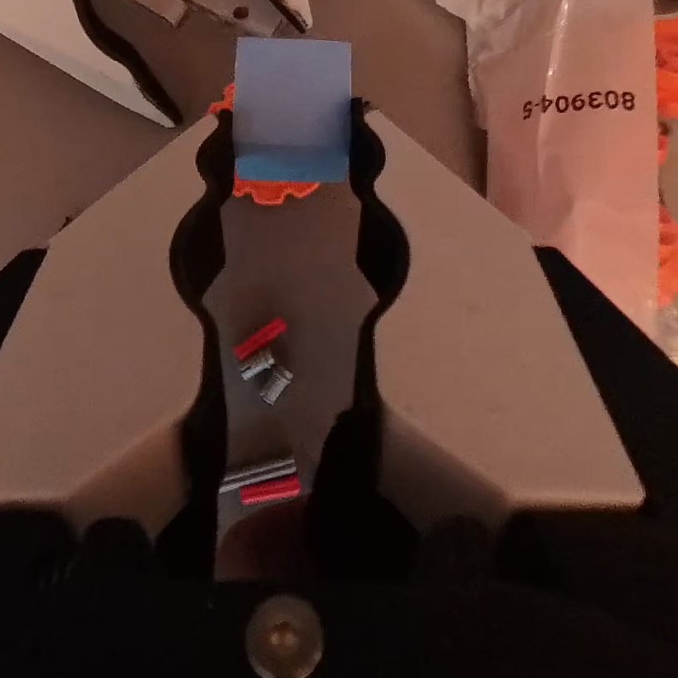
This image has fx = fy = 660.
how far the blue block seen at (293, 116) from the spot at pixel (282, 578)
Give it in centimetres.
~12.1 centimetres
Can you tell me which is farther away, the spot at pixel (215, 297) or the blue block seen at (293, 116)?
The spot at pixel (215, 297)
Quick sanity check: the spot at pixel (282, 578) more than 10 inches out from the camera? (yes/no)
No
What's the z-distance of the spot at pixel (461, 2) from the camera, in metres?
~0.182 metres
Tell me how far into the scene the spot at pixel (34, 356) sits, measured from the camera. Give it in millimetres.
~77 millimetres
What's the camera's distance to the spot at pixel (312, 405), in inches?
~7.5 inches
